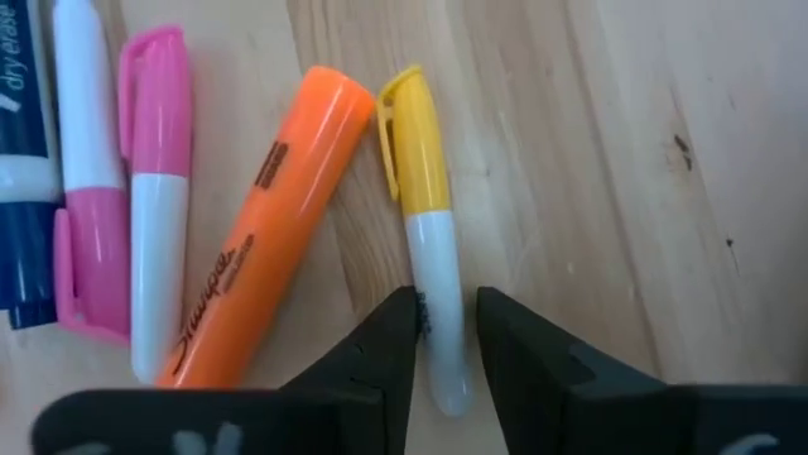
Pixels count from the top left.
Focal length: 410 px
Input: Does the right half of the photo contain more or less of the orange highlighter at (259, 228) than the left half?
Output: Less.
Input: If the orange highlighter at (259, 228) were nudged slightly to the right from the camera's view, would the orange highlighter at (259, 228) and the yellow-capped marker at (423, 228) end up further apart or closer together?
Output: Closer together.
